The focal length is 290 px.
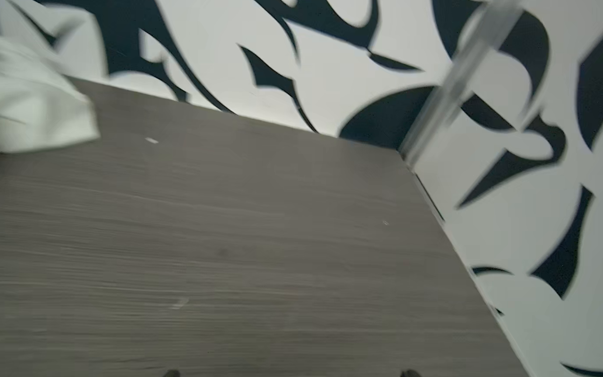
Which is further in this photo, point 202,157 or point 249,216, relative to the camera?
point 202,157

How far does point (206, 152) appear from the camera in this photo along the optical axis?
37.5 centimetres

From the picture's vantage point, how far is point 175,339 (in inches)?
7.91

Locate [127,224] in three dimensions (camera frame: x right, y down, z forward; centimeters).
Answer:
(-15.8, 3.1, 26.0)

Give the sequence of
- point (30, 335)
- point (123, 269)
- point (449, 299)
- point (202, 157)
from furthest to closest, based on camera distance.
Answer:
point (202, 157), point (449, 299), point (123, 269), point (30, 335)

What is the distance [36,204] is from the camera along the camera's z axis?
24.7 centimetres

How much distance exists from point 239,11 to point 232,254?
32.9 centimetres

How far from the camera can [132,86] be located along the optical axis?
46.3 centimetres

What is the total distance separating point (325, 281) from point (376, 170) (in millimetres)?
243

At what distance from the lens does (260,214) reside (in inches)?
12.65

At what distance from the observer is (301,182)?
0.391 meters

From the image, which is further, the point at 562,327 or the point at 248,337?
the point at 562,327

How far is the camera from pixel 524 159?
0.406 meters

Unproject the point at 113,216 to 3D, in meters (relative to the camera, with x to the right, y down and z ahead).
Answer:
(-0.171, 0.024, 0.262)

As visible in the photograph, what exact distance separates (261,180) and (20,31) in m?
0.384

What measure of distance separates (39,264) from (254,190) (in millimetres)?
202

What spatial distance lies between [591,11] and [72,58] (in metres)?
0.666

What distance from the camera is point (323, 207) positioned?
366mm

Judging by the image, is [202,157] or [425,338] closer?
[425,338]

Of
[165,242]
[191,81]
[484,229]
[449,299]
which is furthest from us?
[191,81]

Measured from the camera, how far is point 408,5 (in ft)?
1.487

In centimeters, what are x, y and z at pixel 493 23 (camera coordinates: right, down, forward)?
(28.8, -23.0, 47.2)

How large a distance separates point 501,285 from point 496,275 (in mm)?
14
